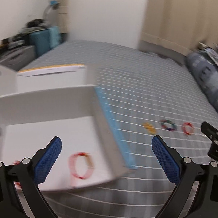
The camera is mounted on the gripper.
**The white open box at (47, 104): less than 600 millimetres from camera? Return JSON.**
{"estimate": true}

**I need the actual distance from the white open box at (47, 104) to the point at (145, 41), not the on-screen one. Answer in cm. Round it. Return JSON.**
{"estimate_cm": 117}

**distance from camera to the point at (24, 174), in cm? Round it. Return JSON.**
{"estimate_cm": 5}

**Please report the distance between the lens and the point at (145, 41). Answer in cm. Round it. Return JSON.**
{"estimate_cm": 101}

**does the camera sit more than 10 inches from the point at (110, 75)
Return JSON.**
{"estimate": true}

